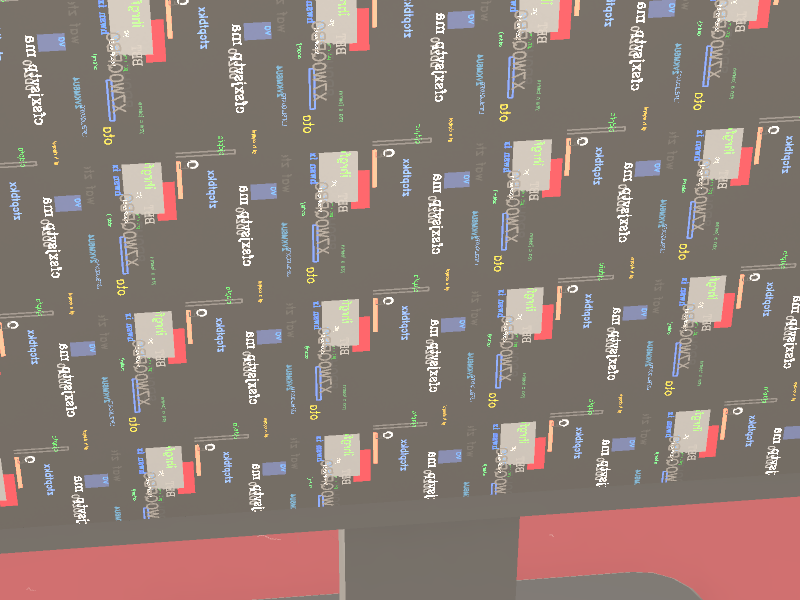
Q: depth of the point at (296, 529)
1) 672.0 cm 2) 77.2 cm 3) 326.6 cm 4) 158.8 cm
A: 2
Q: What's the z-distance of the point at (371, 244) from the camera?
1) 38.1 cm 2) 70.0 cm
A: 2
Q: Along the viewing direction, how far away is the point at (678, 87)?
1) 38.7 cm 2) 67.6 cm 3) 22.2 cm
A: 2
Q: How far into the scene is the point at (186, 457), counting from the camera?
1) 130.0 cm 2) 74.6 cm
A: 2
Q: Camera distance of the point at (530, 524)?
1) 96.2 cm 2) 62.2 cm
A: 1
